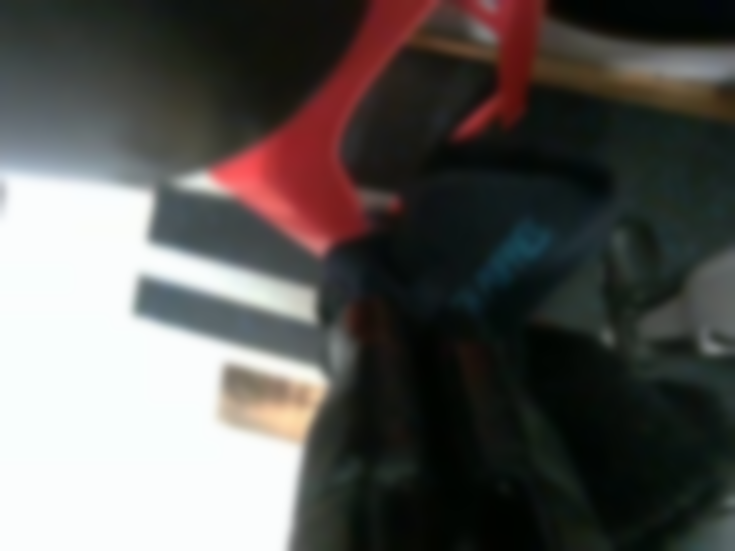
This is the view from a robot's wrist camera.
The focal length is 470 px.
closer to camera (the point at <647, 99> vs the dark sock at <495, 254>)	the dark sock at <495, 254>
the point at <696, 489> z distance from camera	84 mm
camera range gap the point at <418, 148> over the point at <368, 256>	539 mm
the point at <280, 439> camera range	746 mm
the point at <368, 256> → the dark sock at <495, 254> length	31 mm
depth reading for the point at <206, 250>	737 mm
